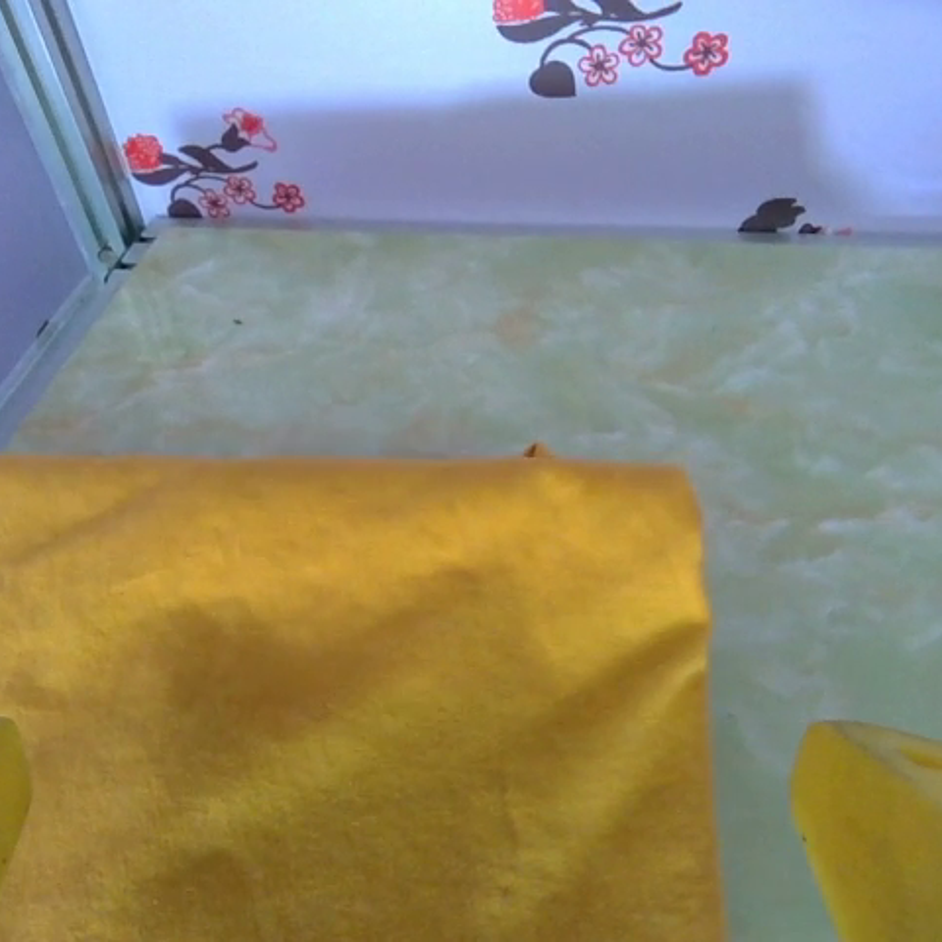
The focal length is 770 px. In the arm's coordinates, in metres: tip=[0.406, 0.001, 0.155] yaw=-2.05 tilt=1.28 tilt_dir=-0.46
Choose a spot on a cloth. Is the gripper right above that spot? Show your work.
Cloth: pixel (356, 701)
Where the gripper would land: (433, 890)
Offset right in the image ≈ -0.016 m
Offset up in the image ≈ 0.035 m
Image right, in the arm's axes = (cos(yaw), sin(yaw)) = (cos(-2.05), sin(-2.05)) = (-0.461, -0.887)
Image up, in the arm's axes = (-sin(yaw), cos(yaw)) = (0.887, -0.461)
Move = offset right × image right + offset up × image up = -0.016 × (-0.461, -0.887) + 0.035 × (0.887, -0.461) = (0.038, -0.002) m
Target = tip + move = (0.406, 0.001) + (0.038, -0.002) = (0.444, -0.001) m
Distance to move = √(0.038² + (-0.002)²) = 0.038 m
Lined up (within 0.02 m)? 0.038 ≥ 0.02, so no
